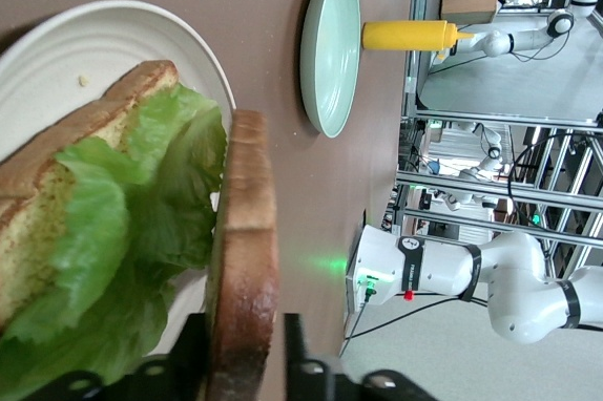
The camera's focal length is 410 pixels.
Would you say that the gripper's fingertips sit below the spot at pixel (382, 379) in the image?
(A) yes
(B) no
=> (B)
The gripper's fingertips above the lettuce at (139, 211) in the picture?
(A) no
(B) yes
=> (A)
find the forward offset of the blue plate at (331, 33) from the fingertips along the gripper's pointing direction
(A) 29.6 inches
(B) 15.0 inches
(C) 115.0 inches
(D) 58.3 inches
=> (B)
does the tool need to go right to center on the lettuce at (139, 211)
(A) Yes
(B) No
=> (B)
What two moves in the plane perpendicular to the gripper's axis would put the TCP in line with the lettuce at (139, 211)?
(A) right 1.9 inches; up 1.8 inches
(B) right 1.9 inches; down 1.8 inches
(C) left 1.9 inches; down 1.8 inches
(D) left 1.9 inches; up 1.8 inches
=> (D)
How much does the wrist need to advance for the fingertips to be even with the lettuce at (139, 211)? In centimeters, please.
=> 2.5 centimeters
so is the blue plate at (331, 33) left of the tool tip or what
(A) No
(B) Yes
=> (A)
